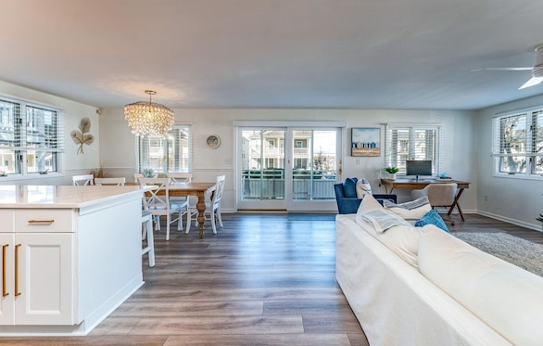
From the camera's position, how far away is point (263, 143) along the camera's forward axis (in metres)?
5.68

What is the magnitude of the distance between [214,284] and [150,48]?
230 cm

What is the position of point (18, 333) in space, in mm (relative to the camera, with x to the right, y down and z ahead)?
(-1613, 1027, 1724)

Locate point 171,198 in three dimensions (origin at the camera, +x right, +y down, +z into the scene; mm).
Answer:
(-1770, 463, 4714)

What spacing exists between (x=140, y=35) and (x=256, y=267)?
2.42 m

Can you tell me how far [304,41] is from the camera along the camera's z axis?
2.32m

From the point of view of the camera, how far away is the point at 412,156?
548 cm

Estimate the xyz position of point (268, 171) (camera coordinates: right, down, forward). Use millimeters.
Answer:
(-62, -41, 5740)

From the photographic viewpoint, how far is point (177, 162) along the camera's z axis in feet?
18.4

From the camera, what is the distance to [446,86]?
3.65m

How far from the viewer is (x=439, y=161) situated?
545cm

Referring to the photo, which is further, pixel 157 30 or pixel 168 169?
pixel 168 169

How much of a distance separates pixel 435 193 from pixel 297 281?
3.32 metres

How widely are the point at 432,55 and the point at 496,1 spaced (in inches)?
34.8

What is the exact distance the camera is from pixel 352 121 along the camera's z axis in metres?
5.49

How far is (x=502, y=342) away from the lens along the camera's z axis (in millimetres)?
685

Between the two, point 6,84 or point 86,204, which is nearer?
point 86,204

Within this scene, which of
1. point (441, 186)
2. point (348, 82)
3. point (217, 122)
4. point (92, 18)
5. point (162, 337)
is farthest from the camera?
point (217, 122)

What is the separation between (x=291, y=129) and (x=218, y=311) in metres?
4.17

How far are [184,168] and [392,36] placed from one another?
4.59 meters

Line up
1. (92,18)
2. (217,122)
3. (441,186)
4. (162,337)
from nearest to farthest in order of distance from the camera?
1. (162,337)
2. (92,18)
3. (441,186)
4. (217,122)

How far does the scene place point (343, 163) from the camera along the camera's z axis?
18.1 ft

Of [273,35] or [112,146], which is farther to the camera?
[112,146]
